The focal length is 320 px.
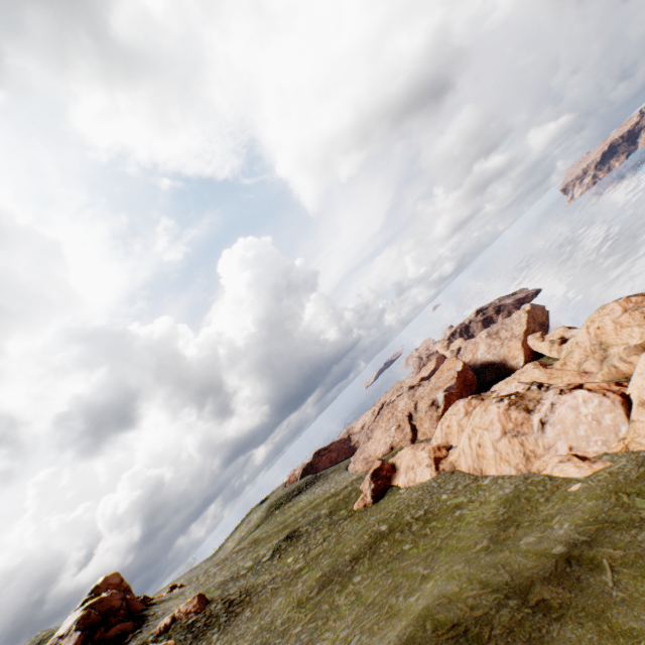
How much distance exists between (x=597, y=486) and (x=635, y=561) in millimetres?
8693

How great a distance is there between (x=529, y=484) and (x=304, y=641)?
822 inches

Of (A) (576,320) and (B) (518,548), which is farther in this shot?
(A) (576,320)

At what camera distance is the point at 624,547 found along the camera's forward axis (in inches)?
579

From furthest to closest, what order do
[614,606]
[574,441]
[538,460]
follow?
[538,460] > [574,441] > [614,606]

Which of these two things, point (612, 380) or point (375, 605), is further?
point (612, 380)

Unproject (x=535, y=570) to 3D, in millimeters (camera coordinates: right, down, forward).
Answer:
(10322, 12030, 15617)

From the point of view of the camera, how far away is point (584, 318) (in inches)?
2837

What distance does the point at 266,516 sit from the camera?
7669 centimetres

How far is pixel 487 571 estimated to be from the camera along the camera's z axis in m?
16.9

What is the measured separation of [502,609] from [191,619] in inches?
1356

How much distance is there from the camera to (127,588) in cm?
4772

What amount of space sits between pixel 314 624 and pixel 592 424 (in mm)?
26843

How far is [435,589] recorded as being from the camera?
17.9m

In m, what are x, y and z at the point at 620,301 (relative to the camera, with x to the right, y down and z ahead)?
(42.10, -2.92, 45.59)

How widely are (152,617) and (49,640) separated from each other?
10062 mm

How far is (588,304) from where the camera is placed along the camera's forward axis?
249 feet

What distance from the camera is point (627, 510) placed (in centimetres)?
1691

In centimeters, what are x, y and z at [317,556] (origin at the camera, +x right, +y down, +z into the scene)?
(-52, 2693, 3706)

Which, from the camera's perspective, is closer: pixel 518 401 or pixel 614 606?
pixel 614 606

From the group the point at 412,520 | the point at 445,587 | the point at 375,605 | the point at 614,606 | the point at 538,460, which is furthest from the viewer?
the point at 412,520

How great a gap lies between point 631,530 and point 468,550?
9320 mm

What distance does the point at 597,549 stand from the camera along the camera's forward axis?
49.9ft
